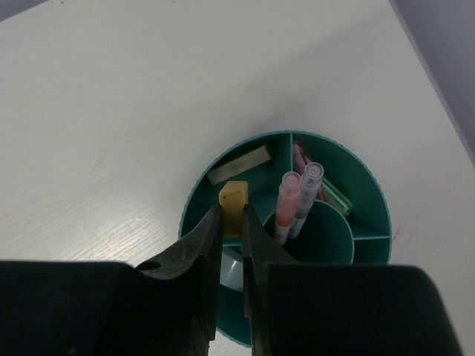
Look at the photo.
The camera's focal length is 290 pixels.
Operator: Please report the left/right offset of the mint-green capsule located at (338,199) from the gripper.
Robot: Right by 8.5cm
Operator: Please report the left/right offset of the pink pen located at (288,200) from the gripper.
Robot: Right by 2.7cm
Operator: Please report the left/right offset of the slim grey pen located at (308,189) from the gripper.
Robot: Right by 3.6cm
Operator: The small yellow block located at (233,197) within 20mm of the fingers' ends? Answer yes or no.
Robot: Yes
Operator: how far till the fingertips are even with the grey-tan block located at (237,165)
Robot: 7.2cm
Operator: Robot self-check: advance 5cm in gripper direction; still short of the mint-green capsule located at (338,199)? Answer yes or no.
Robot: Yes
